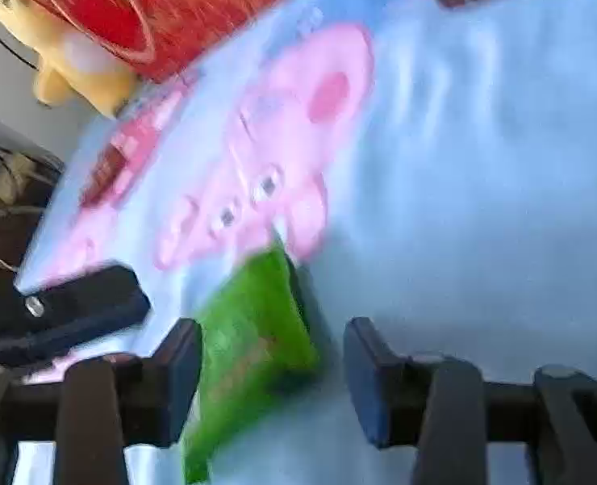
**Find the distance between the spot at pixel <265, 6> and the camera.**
17.1 in

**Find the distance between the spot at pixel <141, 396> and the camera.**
3.7 in

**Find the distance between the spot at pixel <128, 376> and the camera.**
3.8 in

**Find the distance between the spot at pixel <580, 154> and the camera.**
5.8 in

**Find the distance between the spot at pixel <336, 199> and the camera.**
9.0 in

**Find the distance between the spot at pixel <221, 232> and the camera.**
11.4 in

